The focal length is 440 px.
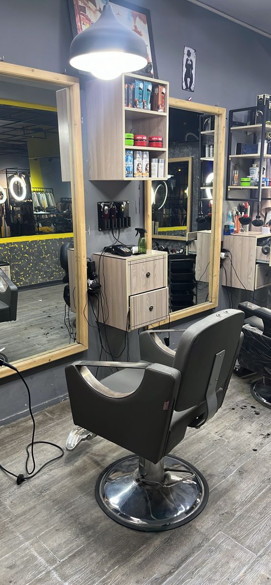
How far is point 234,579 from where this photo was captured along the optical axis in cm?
173

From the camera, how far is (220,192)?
4.04m

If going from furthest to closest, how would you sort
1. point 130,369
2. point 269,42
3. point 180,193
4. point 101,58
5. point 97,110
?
point 269,42 > point 180,193 > point 97,110 > point 130,369 > point 101,58

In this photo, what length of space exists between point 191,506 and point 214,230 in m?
2.62

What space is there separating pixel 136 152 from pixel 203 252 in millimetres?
1463

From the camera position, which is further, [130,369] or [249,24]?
[249,24]

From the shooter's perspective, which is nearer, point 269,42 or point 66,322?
point 66,322

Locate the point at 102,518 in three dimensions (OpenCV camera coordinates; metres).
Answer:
(-0.16, 1.07, 2.05)

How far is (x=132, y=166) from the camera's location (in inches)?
113

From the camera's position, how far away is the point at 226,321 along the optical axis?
1.75 metres

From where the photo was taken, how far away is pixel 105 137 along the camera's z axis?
281 cm

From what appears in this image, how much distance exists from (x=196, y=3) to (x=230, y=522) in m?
3.68

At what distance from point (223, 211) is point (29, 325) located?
228 centimetres

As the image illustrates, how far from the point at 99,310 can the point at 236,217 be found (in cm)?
187

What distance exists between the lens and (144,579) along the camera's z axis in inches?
68.5

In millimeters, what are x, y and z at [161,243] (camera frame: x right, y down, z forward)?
(214, -402, 3543)

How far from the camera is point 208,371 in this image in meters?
1.83

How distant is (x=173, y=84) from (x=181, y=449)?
8.76 ft

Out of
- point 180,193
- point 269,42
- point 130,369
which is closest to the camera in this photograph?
point 130,369

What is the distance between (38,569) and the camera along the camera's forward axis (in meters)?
1.79

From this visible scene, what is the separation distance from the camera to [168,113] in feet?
10.4

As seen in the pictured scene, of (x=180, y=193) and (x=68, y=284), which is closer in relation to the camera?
(x=68, y=284)

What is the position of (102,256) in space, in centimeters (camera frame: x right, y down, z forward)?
(-23, -25, 306)
